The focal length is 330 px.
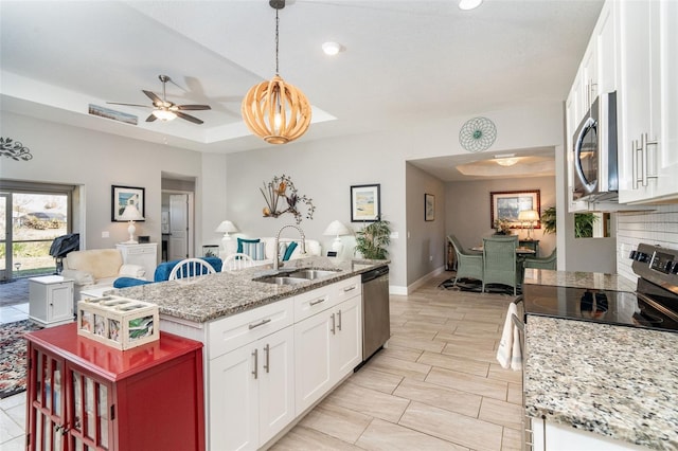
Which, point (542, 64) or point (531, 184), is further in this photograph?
point (531, 184)

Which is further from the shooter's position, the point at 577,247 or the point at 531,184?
the point at 531,184

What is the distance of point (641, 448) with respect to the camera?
2.08ft

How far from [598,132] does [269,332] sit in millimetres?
1809

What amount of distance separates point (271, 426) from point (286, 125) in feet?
6.44

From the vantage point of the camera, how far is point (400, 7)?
7.94 feet

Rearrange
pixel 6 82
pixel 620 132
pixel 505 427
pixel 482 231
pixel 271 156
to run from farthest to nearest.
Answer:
1. pixel 482 231
2. pixel 271 156
3. pixel 6 82
4. pixel 505 427
5. pixel 620 132

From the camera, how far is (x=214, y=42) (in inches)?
111

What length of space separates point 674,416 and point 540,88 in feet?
13.9

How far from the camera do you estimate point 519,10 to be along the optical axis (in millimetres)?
2447

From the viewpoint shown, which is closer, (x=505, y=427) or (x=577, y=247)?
(x=505, y=427)

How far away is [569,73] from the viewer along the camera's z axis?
350cm

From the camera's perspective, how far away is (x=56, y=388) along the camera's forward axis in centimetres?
139

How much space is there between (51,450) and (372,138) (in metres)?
5.42

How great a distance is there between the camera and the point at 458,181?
8.69m

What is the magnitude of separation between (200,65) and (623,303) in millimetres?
4287

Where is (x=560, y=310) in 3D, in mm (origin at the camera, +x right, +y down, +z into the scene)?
(957, 368, 1407)

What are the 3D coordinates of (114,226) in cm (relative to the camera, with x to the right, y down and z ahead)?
(-406, 1, 591)

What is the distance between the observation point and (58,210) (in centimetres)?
581

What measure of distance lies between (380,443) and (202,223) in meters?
6.52

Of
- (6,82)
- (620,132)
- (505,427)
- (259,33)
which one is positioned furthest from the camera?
(6,82)

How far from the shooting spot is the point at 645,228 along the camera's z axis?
1.93 meters

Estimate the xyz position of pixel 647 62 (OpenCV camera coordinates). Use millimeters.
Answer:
(958, -504, 1013)
